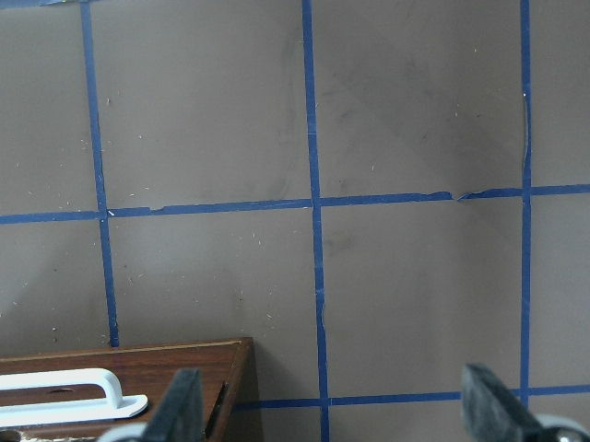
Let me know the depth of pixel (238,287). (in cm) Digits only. 49.8
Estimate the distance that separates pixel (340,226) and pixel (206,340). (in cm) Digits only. 20.7
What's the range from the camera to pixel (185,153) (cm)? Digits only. 48.3
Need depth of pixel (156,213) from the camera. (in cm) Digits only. 49.0
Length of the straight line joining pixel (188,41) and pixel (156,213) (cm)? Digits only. 19.4
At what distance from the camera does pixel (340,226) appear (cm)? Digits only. 48.9
